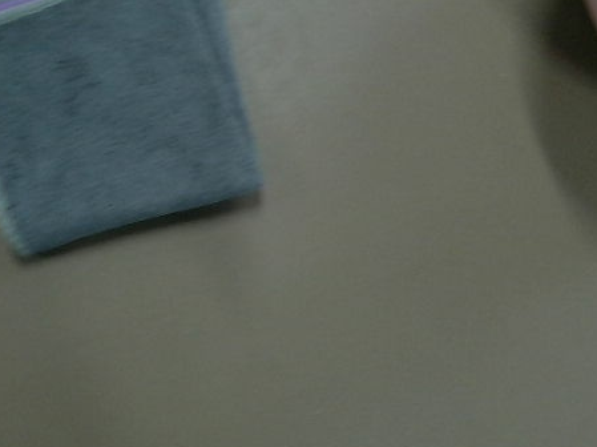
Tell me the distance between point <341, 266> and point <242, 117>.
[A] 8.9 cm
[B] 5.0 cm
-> A
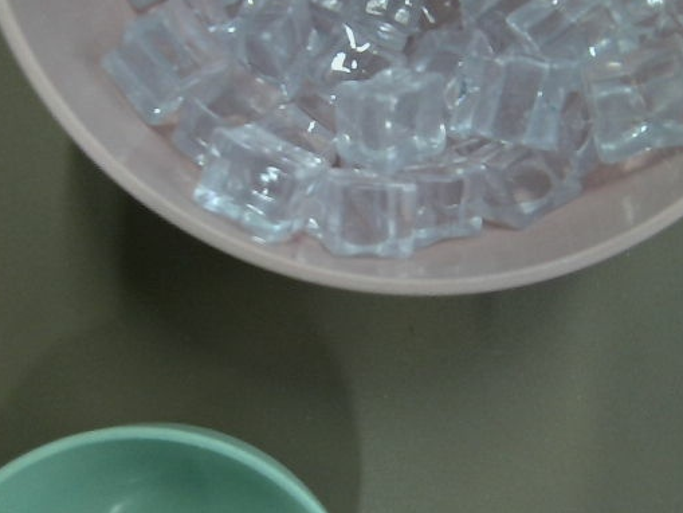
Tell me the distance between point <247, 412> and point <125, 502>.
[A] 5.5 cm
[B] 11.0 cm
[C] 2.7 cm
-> A
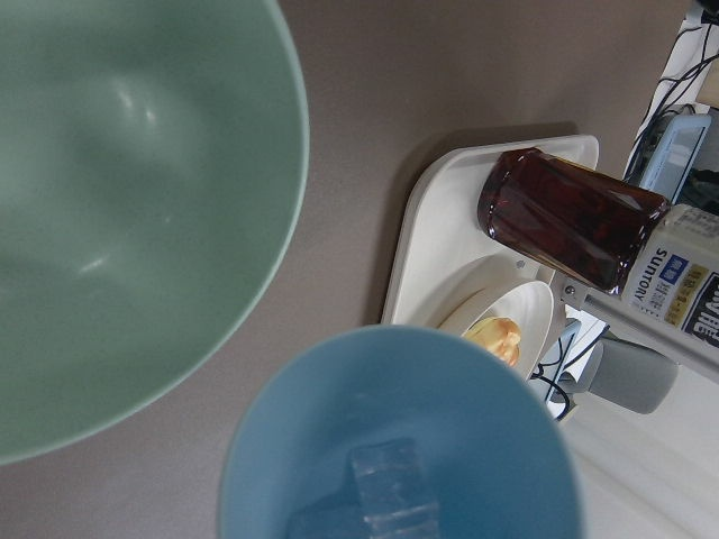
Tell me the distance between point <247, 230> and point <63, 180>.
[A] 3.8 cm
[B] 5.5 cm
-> B
